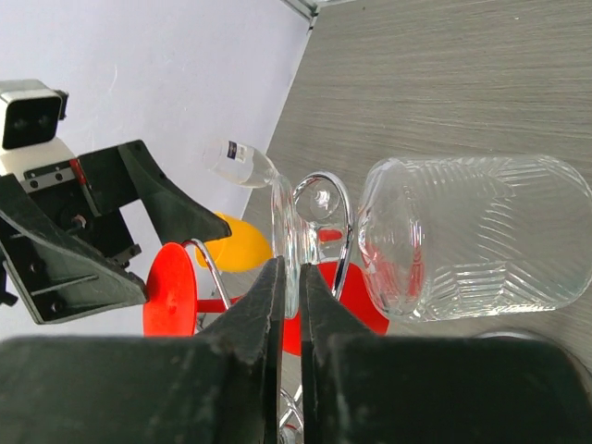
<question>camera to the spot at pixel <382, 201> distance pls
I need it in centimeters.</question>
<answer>The distance between the lens and the spot at pixel <382, 201> is 15.2 centimeters.</answer>
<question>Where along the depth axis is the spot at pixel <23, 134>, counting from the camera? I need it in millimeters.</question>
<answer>The estimated depth of the spot at pixel <23, 134> from the camera is 281 millimeters.</answer>
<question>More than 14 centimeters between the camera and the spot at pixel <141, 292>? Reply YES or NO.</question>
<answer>YES</answer>
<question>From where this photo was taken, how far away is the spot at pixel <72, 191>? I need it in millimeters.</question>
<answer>In this image, the depth of the spot at pixel <72, 191> is roughly 305 millimeters.</answer>
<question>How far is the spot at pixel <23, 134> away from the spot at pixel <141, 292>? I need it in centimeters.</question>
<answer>The Euclidean distance from the spot at pixel <23, 134> to the spot at pixel <141, 292> measures 14.5 centimeters.</answer>
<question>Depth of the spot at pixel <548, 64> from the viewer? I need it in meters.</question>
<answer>The camera sees the spot at pixel <548, 64> at a depth of 0.444 meters.</answer>
